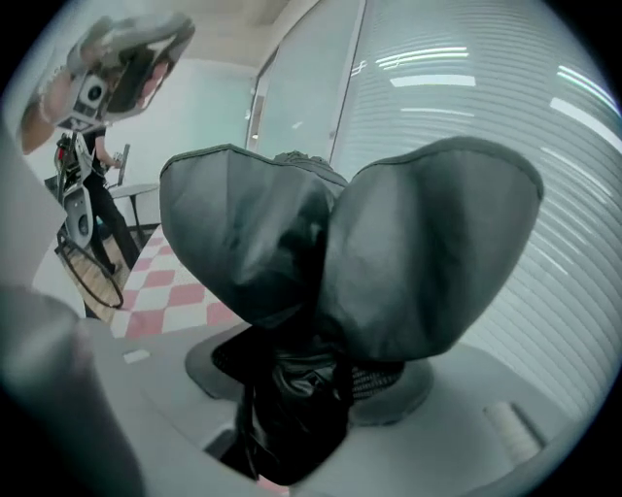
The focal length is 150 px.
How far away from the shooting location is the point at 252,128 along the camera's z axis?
1.878 m

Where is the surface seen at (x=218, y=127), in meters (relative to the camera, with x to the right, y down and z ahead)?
(-1.418, -1.815, 1.644)

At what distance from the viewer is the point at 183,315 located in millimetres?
240

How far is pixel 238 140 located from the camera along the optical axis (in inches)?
74.61

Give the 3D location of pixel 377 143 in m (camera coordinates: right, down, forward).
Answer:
(0.187, -0.293, 0.344)

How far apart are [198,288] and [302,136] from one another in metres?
0.754

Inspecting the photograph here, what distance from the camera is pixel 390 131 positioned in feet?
1.004

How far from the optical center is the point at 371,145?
1.180ft

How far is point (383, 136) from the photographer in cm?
32.5

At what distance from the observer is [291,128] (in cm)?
70.0

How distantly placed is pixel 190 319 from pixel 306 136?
0.793 m

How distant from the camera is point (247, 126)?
1.821m

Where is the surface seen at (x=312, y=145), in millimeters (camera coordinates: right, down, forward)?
(5, -445, 568)

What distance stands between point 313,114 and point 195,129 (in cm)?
229.8

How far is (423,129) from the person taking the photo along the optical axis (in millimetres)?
239

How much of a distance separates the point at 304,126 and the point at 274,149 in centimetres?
38.2

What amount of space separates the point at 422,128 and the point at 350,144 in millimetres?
229
